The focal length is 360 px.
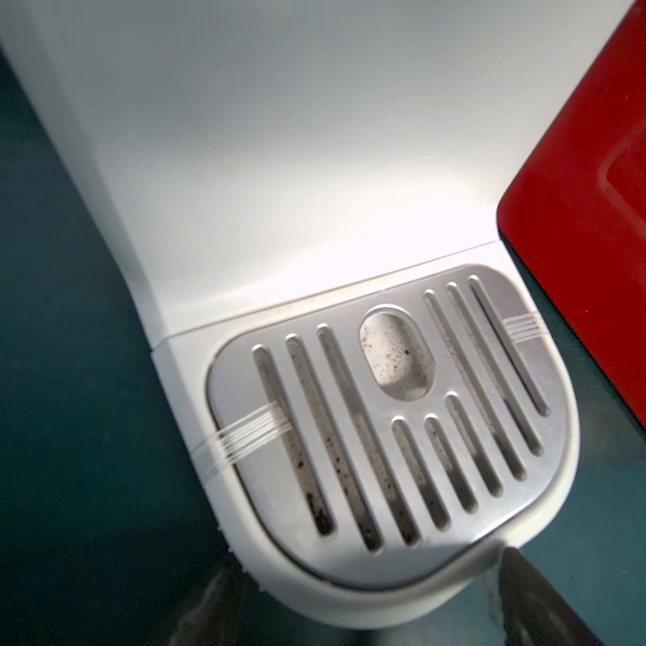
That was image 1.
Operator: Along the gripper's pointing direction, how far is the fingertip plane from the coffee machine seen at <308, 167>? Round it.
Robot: 0.02 meters
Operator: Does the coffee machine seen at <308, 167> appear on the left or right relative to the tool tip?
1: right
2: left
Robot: 2
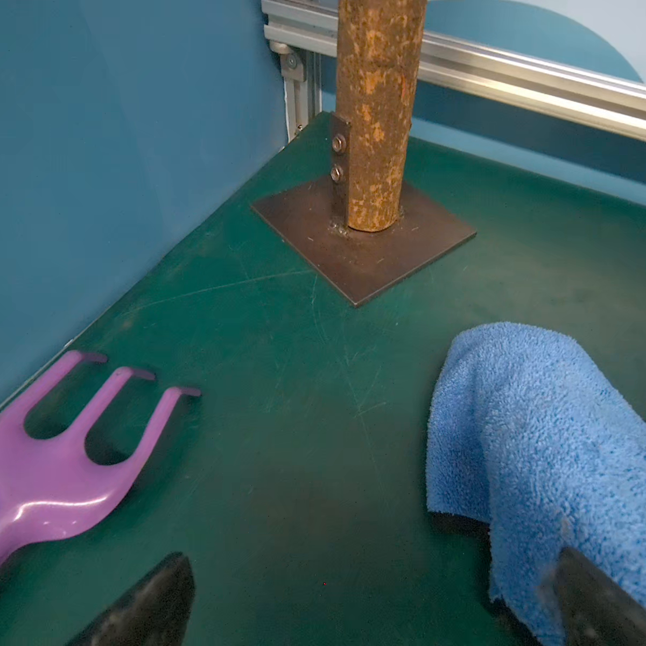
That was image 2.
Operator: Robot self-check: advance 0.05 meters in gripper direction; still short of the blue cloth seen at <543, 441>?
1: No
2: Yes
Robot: 1
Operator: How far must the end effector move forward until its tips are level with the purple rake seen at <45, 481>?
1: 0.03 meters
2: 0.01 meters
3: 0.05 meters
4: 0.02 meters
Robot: 3
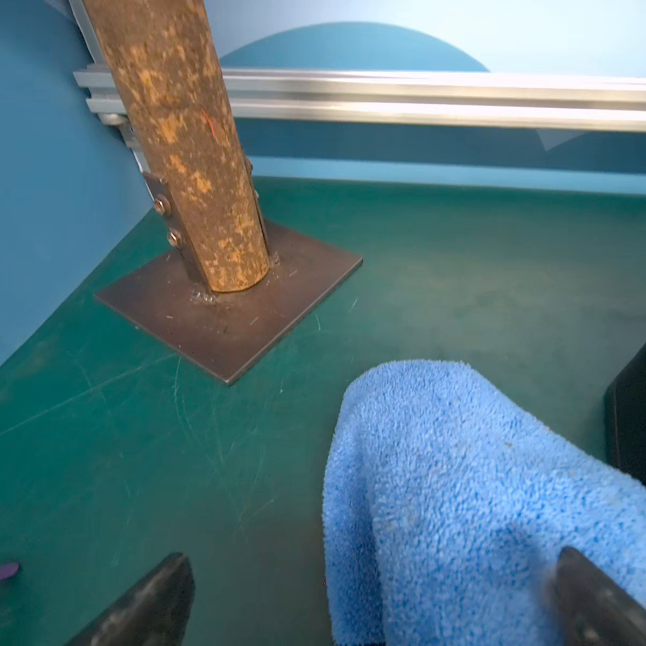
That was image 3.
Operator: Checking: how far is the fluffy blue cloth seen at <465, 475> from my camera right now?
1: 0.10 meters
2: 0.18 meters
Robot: 1
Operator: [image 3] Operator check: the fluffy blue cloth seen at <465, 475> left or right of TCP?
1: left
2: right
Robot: 2
